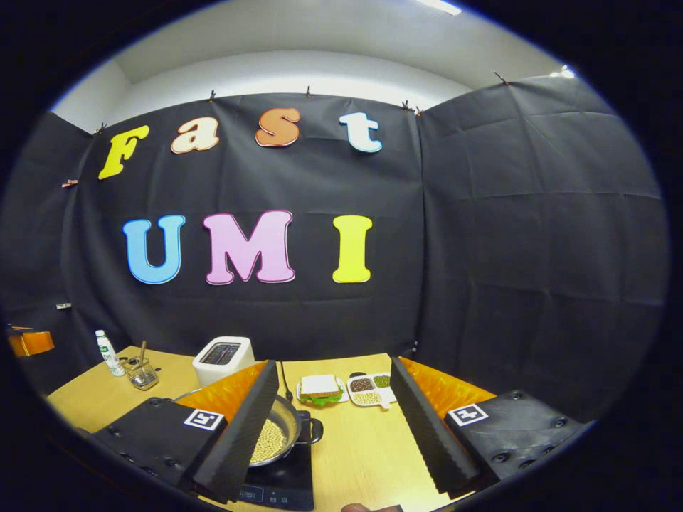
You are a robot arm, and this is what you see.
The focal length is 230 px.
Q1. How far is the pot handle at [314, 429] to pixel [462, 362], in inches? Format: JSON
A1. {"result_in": 29.1}

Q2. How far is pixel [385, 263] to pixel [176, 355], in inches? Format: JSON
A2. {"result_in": 41.0}

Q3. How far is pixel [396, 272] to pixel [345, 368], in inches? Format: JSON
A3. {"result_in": 21.3}

